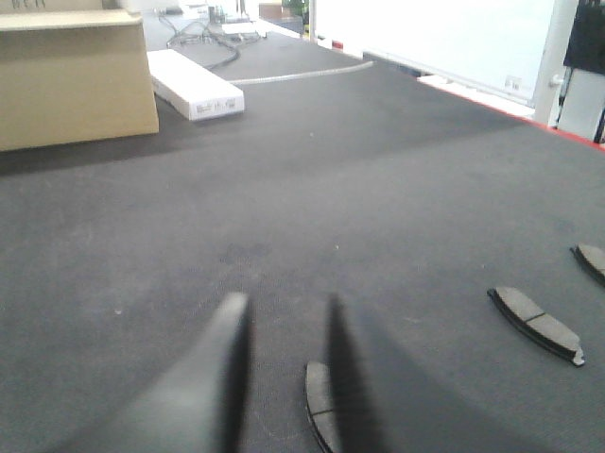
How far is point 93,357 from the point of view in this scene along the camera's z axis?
46.1 cm

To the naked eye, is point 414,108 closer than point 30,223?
No

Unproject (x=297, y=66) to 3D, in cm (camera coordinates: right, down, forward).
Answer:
(2.3, -46.4, 154.2)

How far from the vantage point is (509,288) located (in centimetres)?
52.8

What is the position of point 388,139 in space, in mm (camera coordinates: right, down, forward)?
(204, -140, 965)

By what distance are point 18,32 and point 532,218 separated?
89.9 centimetres

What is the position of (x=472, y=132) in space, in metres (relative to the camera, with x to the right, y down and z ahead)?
(0.383, -0.157, 0.987)

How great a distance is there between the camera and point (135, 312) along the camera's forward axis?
1.693 feet

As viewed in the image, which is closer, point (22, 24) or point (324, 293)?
point (324, 293)

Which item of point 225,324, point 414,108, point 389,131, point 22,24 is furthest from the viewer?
point 414,108

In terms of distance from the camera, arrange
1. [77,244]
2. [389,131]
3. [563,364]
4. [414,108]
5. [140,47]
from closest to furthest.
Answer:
[563,364] → [77,244] → [140,47] → [389,131] → [414,108]

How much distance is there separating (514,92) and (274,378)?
0.964m

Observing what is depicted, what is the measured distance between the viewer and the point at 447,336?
481mm

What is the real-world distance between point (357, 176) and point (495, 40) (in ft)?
1.985

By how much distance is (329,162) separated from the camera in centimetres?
86.1

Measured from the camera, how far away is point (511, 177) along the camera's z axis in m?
0.796

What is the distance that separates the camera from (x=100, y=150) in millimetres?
924

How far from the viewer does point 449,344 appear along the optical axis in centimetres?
47.1

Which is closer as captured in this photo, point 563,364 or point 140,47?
point 563,364

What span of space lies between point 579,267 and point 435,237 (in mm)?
173

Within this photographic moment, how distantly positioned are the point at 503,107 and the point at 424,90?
0.216 m

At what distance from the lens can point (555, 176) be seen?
797 millimetres

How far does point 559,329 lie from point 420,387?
47.5cm
